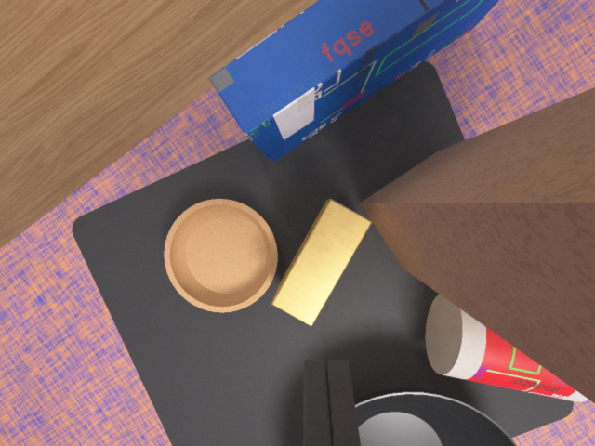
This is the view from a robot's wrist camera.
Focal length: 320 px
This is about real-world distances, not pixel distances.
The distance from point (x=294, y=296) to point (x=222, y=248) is 82 millimeters.
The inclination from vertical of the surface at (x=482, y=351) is 88 deg.
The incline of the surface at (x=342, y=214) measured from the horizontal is 0 deg.
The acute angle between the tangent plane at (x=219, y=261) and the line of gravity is 90 deg.
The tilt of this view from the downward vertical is 4 deg.
